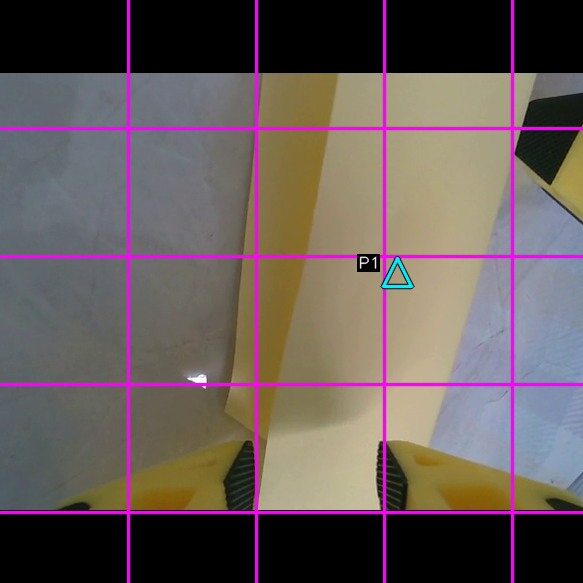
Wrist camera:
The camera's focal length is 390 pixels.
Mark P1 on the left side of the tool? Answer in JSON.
{"estimate": false}
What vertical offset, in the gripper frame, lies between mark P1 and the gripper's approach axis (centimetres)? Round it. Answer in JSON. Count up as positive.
{"up_cm": 4}
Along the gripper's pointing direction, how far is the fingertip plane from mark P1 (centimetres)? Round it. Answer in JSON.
{"estimate_cm": 3}
